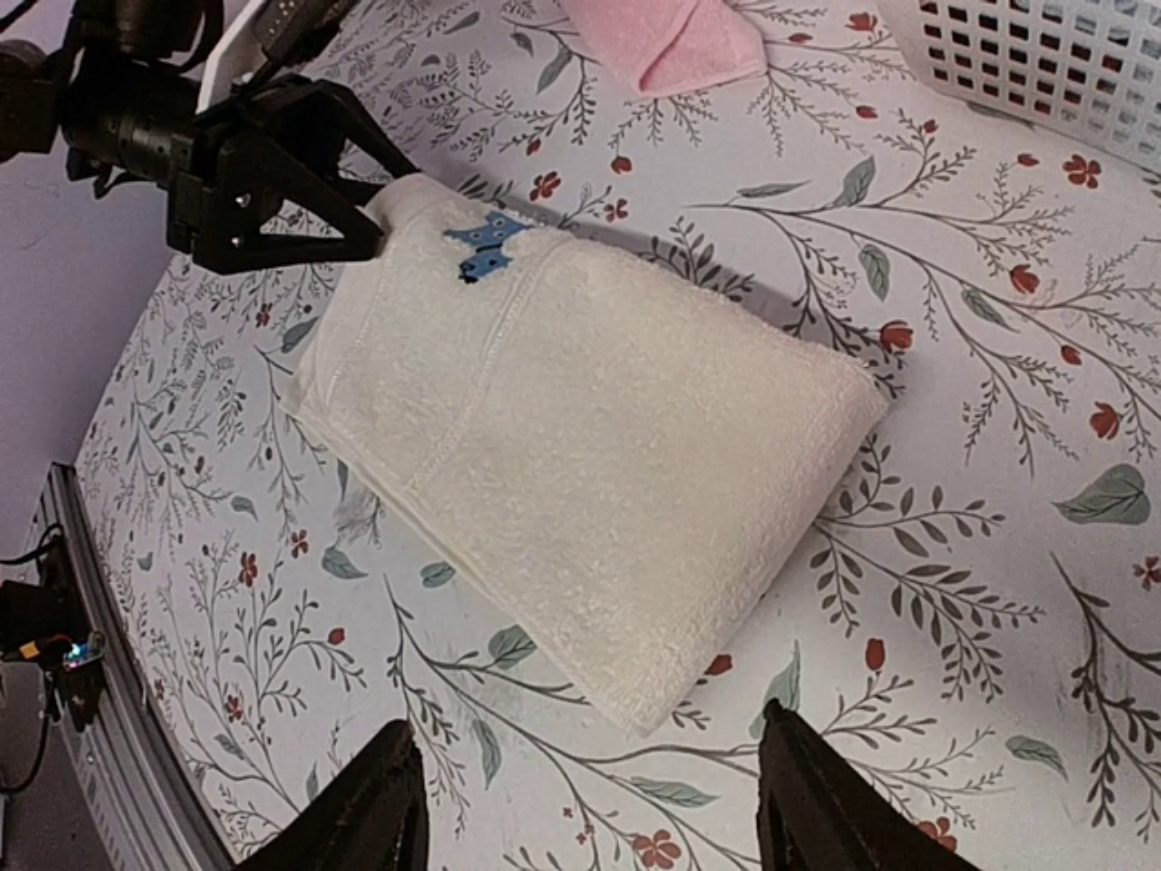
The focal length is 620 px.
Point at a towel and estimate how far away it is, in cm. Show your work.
Location: (606, 443)
Endpoints: (454, 564), (655, 267)
Size in the image = √((655 − 454)² + (564 − 267)²) = 359 px
True size ≈ 12.9 cm
Depth = focal length × true size / size in the image = 620 × 12.9 / 359 = 22.3 cm
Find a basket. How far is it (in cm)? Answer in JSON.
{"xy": [1071, 68], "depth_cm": 13.0}
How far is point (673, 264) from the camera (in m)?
0.233
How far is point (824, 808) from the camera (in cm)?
6.5
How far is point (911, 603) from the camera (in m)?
0.162
